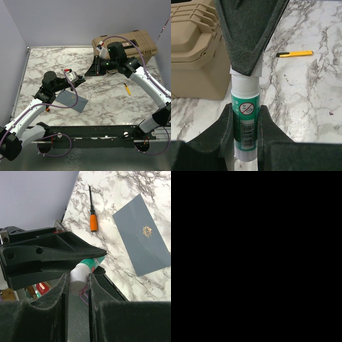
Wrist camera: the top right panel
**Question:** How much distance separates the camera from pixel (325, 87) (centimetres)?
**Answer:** about 45.3 centimetres

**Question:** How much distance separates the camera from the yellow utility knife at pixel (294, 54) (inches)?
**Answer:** about 21.0 inches

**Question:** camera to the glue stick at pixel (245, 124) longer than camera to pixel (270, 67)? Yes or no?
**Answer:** no

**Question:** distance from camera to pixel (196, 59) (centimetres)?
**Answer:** about 34.0 centimetres

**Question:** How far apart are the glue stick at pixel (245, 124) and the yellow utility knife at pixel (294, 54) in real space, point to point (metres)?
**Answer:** about 0.440 metres

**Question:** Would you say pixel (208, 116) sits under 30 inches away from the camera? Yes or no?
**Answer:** yes

